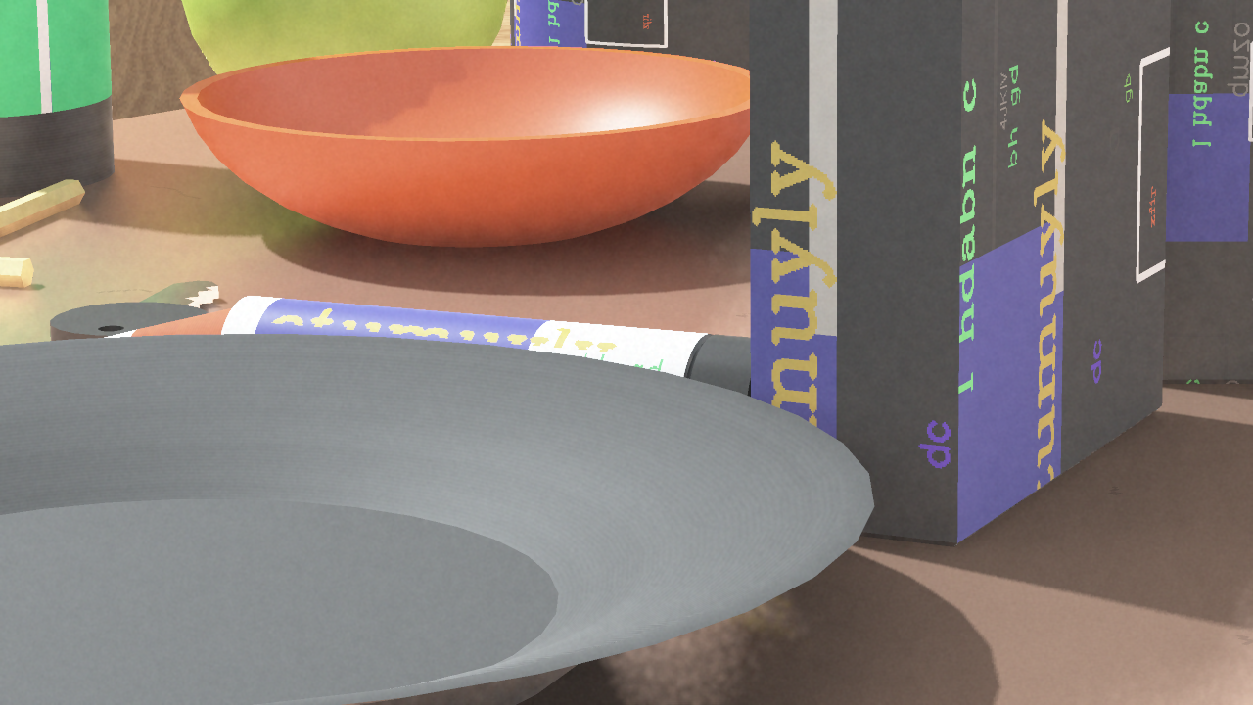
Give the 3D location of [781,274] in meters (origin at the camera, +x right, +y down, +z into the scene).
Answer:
(0.019, -0.010, 0.483)

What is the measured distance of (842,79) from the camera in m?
0.474

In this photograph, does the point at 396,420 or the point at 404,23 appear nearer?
the point at 396,420

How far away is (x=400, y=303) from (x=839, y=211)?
159 mm

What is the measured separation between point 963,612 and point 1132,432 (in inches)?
3.54

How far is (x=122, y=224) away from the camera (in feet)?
2.265

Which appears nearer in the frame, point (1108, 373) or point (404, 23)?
point (1108, 373)

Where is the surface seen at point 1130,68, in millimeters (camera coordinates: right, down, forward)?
(68, -38, 522)

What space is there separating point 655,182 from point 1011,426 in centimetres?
17.1

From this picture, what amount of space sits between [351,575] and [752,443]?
0.169 ft

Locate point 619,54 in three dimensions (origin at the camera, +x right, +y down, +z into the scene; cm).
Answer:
(-0.1, -5.6, 72.5)

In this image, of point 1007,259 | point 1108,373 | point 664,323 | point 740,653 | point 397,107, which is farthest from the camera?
point 397,107

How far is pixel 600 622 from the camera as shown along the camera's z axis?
1.376 feet

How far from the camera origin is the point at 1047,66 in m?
0.494

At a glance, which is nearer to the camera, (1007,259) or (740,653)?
(740,653)

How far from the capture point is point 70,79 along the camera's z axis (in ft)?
2.364

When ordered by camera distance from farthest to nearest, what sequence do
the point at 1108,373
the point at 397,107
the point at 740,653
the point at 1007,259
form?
1. the point at 397,107
2. the point at 1108,373
3. the point at 1007,259
4. the point at 740,653

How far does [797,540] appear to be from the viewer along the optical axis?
42.7cm

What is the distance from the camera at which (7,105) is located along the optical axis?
0.713m

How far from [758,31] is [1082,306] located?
2.60 inches

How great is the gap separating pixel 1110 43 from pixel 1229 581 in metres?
0.084

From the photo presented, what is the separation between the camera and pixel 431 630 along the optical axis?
1.431ft

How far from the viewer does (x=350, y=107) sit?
28.41 inches
